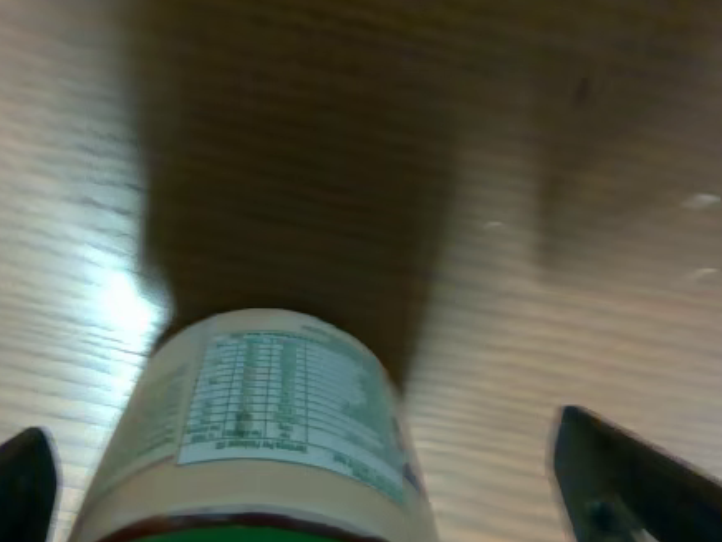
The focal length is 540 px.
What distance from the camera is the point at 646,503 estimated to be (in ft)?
0.23

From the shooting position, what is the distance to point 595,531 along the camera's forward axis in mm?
89

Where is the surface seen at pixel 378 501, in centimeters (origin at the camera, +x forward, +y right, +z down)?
(8.4, 0.2, 3.5)

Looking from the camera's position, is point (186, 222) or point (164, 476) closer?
point (164, 476)

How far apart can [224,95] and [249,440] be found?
0.220 feet

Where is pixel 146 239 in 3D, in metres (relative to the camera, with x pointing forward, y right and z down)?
(0.117, -0.049, -0.007)

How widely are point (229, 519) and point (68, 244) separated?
0.254 feet

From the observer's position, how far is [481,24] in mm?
106

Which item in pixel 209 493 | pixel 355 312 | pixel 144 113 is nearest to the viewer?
pixel 209 493

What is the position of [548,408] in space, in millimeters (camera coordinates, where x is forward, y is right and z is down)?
(147, 48, 36)

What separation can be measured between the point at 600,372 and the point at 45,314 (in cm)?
13.9

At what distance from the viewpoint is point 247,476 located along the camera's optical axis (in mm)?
77

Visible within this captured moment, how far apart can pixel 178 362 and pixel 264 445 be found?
3.4cm

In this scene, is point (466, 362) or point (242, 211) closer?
point (242, 211)

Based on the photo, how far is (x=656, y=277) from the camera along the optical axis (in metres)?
0.13

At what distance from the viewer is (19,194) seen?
0.360 feet

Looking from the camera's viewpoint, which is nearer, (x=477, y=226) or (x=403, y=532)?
(x=403, y=532)

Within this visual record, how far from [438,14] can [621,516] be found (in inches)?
3.47

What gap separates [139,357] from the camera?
130 millimetres

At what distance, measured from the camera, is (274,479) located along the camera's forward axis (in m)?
0.08

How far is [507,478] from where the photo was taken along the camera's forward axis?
0.514ft

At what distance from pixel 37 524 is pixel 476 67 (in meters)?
0.11

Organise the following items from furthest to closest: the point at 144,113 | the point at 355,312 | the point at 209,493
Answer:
the point at 355,312 > the point at 144,113 > the point at 209,493
